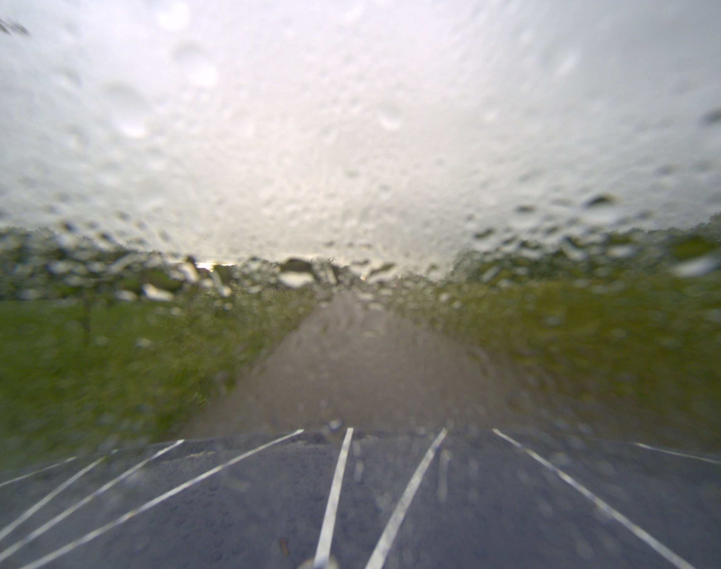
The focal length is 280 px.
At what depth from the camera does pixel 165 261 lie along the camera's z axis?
161ft

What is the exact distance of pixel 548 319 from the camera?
18.3 ft

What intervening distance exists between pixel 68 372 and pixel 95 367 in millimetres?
439

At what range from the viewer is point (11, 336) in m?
8.10

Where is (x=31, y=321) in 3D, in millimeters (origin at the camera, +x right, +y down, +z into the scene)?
(-14875, 1687, 12252)

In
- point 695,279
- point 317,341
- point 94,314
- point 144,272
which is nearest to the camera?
point 695,279

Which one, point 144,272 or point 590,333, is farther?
point 144,272

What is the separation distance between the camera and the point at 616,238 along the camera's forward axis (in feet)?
267

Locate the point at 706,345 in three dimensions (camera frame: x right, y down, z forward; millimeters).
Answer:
(4374, 769, 3732)

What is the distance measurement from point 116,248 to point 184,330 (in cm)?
5261

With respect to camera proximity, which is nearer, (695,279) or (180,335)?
(695,279)

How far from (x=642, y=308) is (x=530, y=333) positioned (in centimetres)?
182

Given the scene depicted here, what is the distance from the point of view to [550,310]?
6326mm

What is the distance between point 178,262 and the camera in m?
68.2

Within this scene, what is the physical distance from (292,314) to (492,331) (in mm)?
7924

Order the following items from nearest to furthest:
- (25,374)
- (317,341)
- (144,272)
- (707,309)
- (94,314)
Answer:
(25,374)
(707,309)
(317,341)
(94,314)
(144,272)

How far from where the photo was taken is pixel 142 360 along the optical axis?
16.8 feet

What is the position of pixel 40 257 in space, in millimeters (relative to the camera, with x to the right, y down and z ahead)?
(-49185, -4083, 41721)

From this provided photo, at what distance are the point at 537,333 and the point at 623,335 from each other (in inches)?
56.4

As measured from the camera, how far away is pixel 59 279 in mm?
41144

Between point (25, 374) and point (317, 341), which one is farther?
point (317, 341)

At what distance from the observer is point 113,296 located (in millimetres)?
37319

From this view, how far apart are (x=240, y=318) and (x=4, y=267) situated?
59.8m
